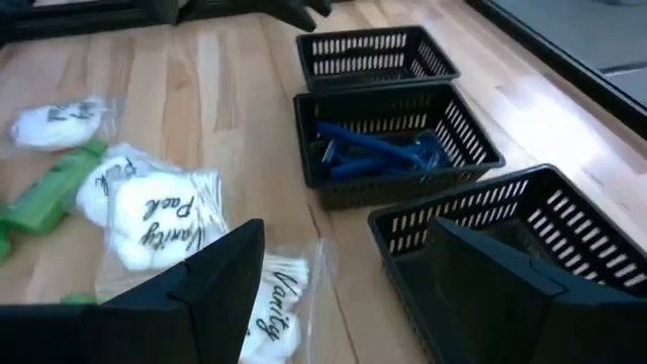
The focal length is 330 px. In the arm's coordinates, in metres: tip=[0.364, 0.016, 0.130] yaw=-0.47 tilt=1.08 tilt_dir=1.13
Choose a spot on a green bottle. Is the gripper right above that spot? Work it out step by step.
Green bottle: pixel (36, 211)
Spot straight below the gripper: (350, 350)
Error right in the picture ≈ -0.243 m
Error up in the picture ≈ 0.092 m
Picture right, in the arm's axes = (cos(yaw), sin(yaw)) = (cos(-0.47), sin(-0.47)) = (0.892, -0.453)
Picture up, in the arm's axes = (-sin(yaw), cos(yaw)) = (0.453, 0.892)
Move = error right · picture right + error up · picture up = -0.243 · (0.892, -0.453) + 0.092 · (0.453, 0.892) = (-0.175, 0.192) m
New position = tip + move = (0.364, 0.016) + (-0.175, 0.192) = (0.189, 0.208) m
Distance to move = √((-0.175)² + 0.192²) = 0.260 m
Lined up (within 0.02 m)? 0.260 ≥ 0.02, so no
